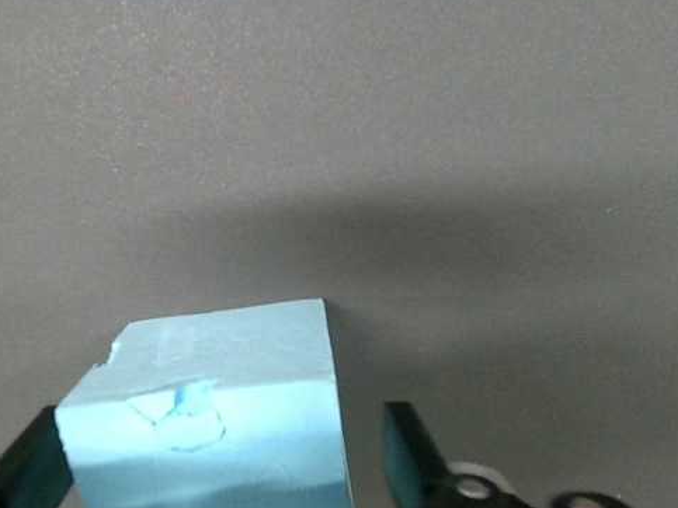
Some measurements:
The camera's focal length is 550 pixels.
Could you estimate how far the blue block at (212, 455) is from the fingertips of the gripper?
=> From the end effector fingertips to the blue block at (212, 455) it is 2.0 inches.
